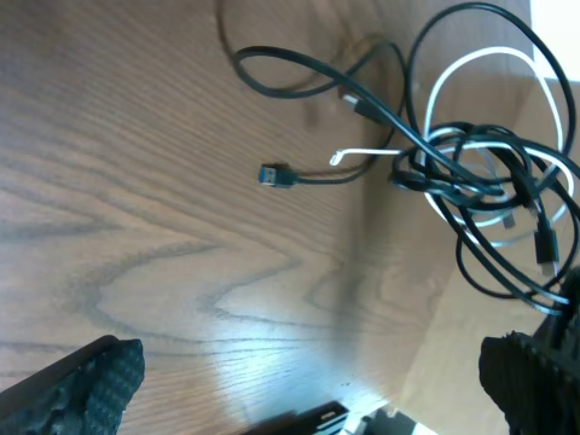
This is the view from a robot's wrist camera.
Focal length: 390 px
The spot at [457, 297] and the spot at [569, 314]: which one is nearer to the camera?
the spot at [569, 314]
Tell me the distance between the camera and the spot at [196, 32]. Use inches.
~8.6 inches
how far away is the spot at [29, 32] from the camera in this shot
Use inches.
~6.5 inches
